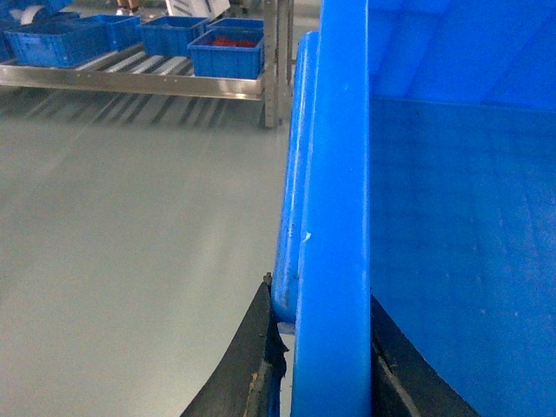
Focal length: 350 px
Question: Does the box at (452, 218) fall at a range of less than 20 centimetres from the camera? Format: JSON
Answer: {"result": false}

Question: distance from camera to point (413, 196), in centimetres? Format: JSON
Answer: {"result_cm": 25.9}

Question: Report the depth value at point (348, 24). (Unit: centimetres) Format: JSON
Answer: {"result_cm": 10.5}

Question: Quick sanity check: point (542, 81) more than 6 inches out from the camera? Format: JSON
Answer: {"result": true}

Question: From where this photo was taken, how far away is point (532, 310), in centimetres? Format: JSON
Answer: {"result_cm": 23.1}

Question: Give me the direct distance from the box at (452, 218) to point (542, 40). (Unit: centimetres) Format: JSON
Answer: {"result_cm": 13.0}

